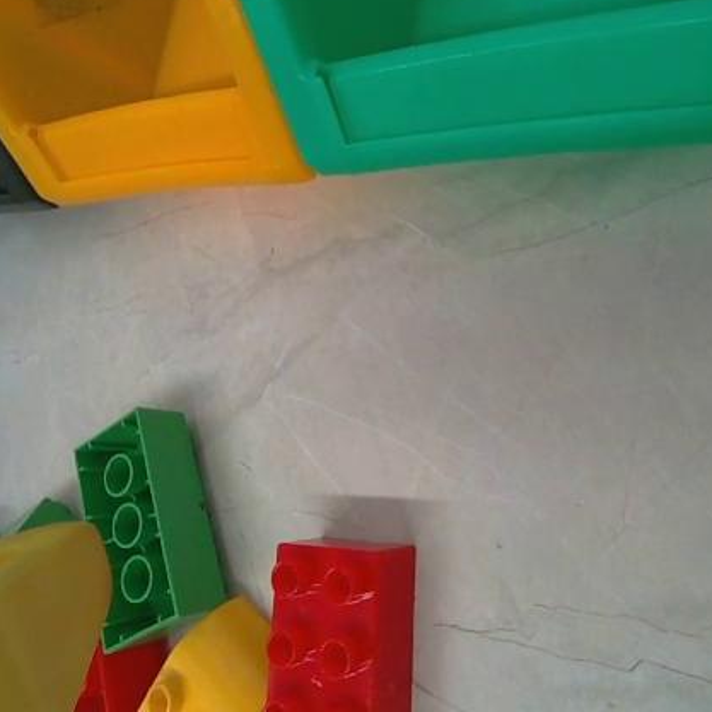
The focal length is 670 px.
> Which object is closer to the gripper's fingertips in 3D space, the bricks at (149, 526) or the orange bin at (94, 46)?
A. the orange bin B. the bricks
B
> State whether the green bin at (571, 82) appears to the left or right of the gripper in the photo.
A. left B. right
B
> Seen from the camera, does the orange bin at (94, 46) appear closer or farther than the green bin at (571, 82)?
A. closer B. farther
B
> Is the green bin at (571, 82) down or up from the bricks at (149, 526) as it appears in the image?
A. up B. down
A
